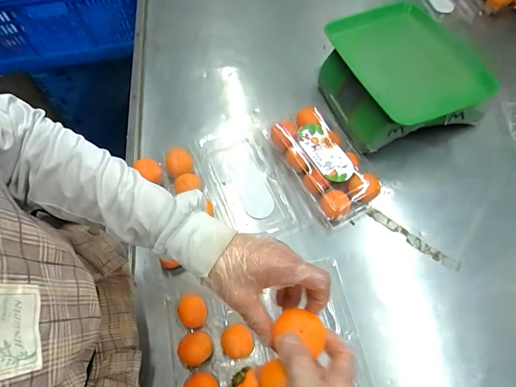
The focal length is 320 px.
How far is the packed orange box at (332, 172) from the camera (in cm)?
62.2
